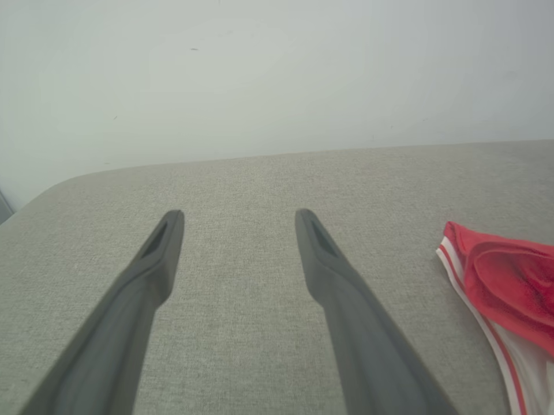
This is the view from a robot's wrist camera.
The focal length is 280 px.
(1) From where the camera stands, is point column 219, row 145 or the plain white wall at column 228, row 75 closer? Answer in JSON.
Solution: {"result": "plain white wall at column 228, row 75"}
